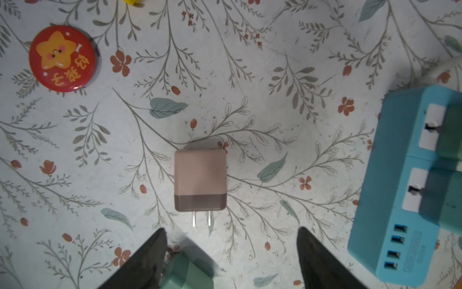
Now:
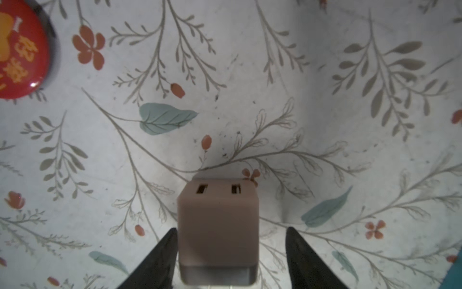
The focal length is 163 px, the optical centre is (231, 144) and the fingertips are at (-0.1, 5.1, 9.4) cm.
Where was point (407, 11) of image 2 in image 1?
[304, 51]
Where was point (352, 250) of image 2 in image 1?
[293, 199]
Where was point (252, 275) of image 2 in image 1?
[222, 201]
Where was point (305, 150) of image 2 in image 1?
[256, 128]
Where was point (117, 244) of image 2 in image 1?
[124, 201]
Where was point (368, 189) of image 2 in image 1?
[297, 154]
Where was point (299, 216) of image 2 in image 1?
[255, 174]
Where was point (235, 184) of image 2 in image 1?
[212, 148]
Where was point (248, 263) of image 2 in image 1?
[220, 192]
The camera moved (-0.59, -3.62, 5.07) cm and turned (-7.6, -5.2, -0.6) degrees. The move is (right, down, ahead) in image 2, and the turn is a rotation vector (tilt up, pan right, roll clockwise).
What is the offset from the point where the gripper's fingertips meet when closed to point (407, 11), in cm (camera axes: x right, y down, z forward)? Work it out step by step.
In image 1: (304, 51)
Lens distortion: small
Without the rotation = (304, 51) rotated by (7.6, 5.2, 0.6) degrees = (332, 15)
Shift in x = 332 - 407 = -75 px
Pixels from centre = 332 - 231 = 101 px
Depth = (focal length * move right - pixels from centre * move ahead) / shift = (163 * (-0.59) - 101 * 5.07) / (-75) = (-96.17 - 512.07) / (-75) = -608.24 / (-75) = 8.1 cm
Right of the camera ≈ 8.8 cm
Down from the camera ≈ -6.2 cm
Offset = (right, down, depth) - fingertips = (8.8, -6.2, 8.1) - (-0.1, 5.1, 9.4) = (8.9, -11.3, -1.3) cm
Would closing now pinch that exact spot? no
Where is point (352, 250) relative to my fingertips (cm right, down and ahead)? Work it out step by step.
In image 1: (293, 199)
Lens distortion: small
Without the rotation = (293, 199) rotated by (7.6, 5.2, 0.6) degrees = (308, 178)
Shift in y = 178 - 250 = -72 px
Pixels from centre = 178 - 144 = 34 px
Depth = (focal length * move down - pixels from centre * move ahead) / shift = (163 * (-3.62) - 34 * 5.07) / (-72) = (-590.06 - 172.38) / (-72) = -762.44 / (-72) = 10.6 cm
Right of the camera ≈ 7.9 cm
Down from the camera ≈ 6.5 cm
Offset = (right, down, depth) - fingertips = (7.9, 6.5, 10.6) - (-0.1, 5.1, 9.4) = (8.0, 1.4, 1.2) cm
Would closing now pinch that exact spot? no
